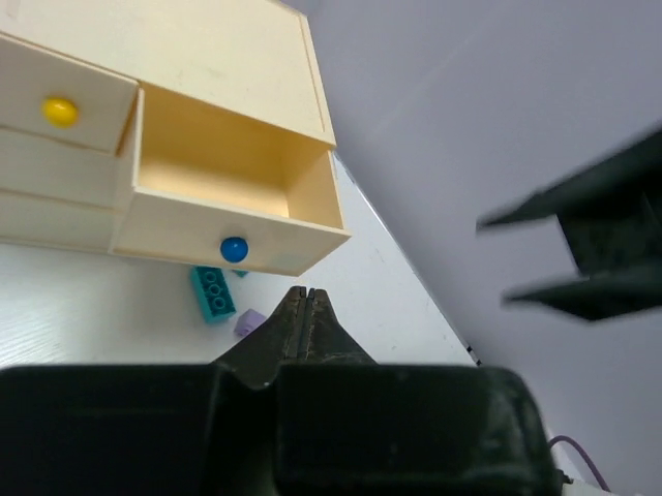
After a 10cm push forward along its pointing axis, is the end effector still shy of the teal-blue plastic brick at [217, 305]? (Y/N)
Y
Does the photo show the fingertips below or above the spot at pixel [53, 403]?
above
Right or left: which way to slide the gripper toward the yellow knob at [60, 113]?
left
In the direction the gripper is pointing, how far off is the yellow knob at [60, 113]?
about 14.0cm
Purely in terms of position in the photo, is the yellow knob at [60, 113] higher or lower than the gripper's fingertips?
higher
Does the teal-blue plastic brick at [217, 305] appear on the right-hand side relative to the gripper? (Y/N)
N
